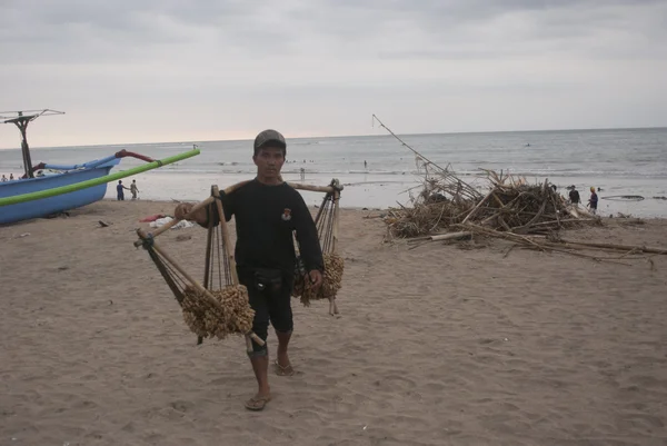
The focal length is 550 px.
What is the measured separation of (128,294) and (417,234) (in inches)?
204

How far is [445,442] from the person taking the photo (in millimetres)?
3213

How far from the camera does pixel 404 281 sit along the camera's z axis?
731 cm

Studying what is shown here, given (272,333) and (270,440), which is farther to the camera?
(272,333)

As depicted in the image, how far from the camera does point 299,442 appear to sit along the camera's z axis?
3242 mm

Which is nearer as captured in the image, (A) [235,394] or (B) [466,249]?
(A) [235,394]

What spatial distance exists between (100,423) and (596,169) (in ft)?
111

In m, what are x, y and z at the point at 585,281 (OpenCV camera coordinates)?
(3.16, 0.74, 6.89)

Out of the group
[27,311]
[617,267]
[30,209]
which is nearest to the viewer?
[27,311]

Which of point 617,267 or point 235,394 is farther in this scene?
point 617,267

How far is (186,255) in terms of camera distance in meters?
9.37

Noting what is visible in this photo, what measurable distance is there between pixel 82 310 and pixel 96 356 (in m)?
1.70

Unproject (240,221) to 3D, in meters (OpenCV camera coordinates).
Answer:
(-0.62, -0.01, 3.64)

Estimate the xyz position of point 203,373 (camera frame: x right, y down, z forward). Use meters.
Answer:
(-1.02, 1.19, 4.33)

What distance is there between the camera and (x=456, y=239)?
960cm

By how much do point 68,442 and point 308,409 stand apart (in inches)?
57.8

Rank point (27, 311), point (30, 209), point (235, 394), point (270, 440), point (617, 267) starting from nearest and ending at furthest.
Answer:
1. point (270, 440)
2. point (235, 394)
3. point (27, 311)
4. point (617, 267)
5. point (30, 209)

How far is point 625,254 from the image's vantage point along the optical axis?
8055mm

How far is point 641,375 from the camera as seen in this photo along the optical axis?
4.02 m

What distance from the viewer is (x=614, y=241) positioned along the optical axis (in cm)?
961

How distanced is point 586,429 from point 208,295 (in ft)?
7.96

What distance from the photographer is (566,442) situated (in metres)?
3.18

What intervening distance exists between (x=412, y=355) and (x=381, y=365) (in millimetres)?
347
